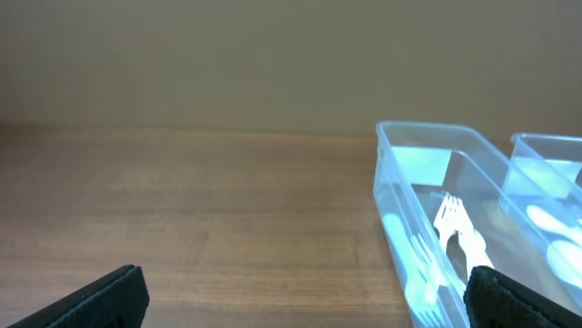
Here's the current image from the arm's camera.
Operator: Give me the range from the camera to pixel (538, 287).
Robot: 326 mm.
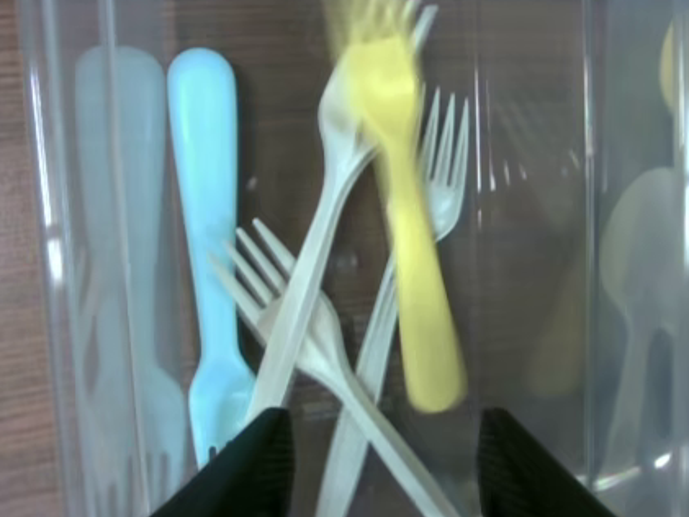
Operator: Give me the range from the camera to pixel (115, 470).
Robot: 197 mm.
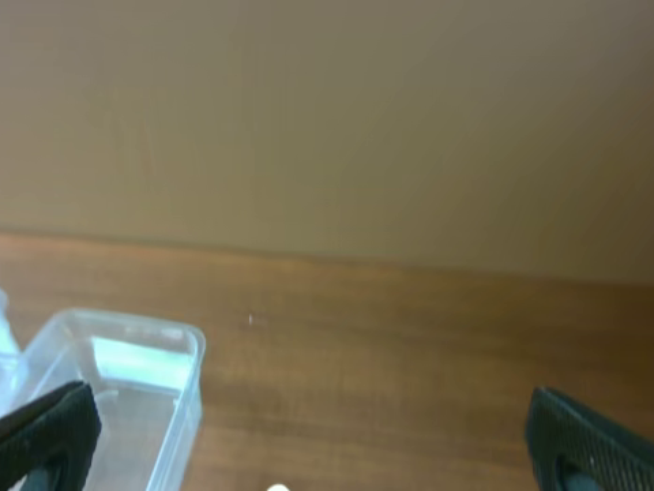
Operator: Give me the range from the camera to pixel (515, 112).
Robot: 441 mm.
